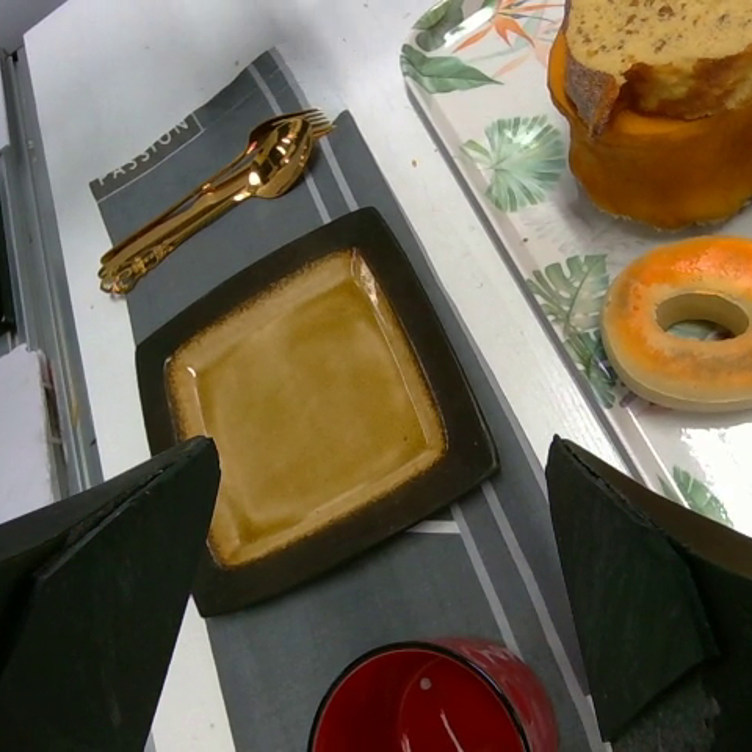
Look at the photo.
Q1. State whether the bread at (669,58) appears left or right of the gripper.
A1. Right

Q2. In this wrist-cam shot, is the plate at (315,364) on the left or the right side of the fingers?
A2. Left

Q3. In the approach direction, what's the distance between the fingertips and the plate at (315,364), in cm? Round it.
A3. 17 cm

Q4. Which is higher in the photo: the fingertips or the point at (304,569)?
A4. The fingertips

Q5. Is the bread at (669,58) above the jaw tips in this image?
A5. Yes

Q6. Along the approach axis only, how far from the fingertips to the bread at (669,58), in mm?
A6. 171 mm

